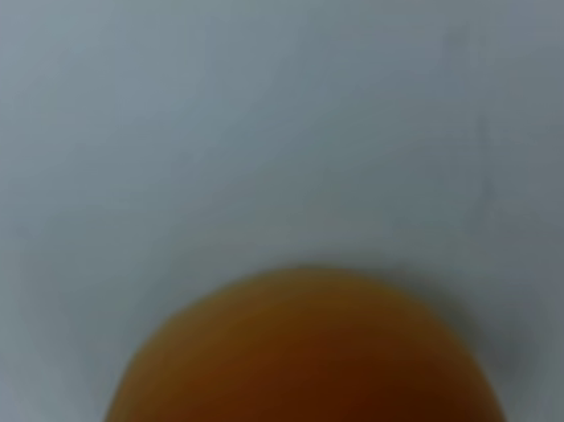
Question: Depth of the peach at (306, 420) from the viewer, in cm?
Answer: 12.3 centimetres

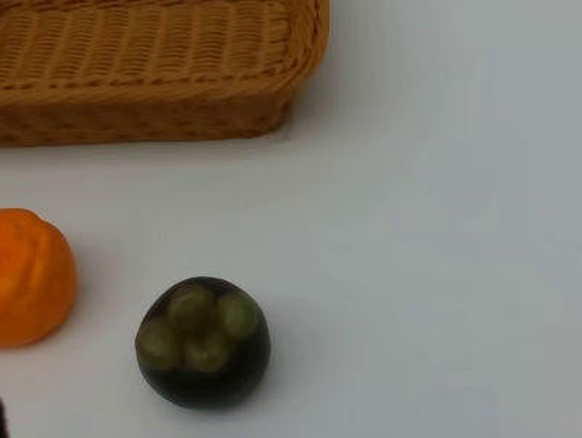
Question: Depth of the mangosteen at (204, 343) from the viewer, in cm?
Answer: 38.8 centimetres

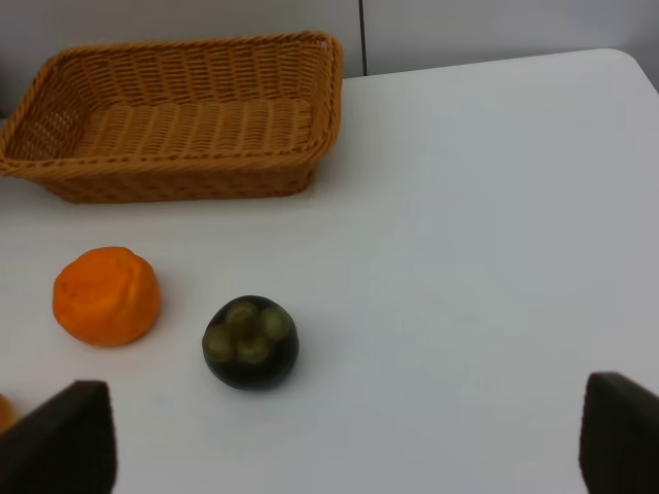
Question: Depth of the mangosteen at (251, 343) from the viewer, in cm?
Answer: 38.5 centimetres

